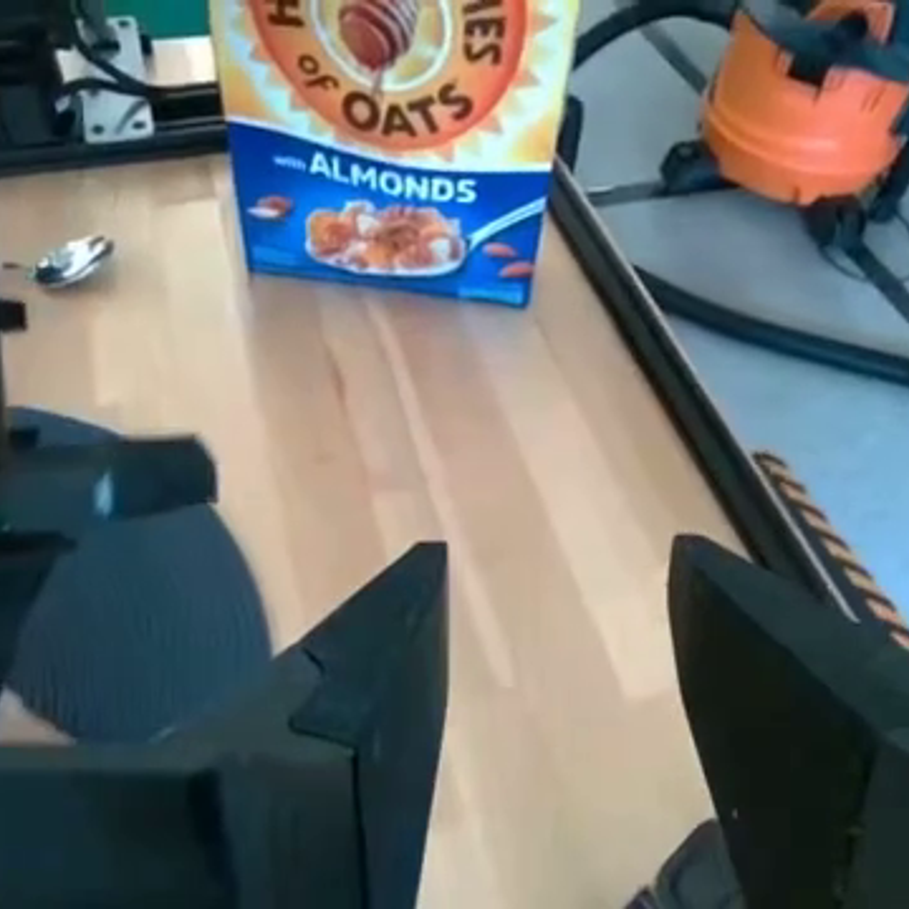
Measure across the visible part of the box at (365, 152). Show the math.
Actual size ≈ 19.3 cm
Edges: (231, 152), (551, 152)
Apparent size = 551 − 231 = 320 px
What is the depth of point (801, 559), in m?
0.433
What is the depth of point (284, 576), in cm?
42.8
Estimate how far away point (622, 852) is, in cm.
35.5
